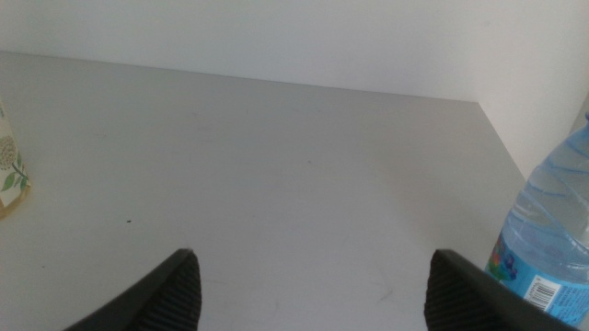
Question: How far would the fingers have to move in a straight line to touch the bottle at (538, 261)? Tell me briefly.
Answer: 18.9 centimetres away.

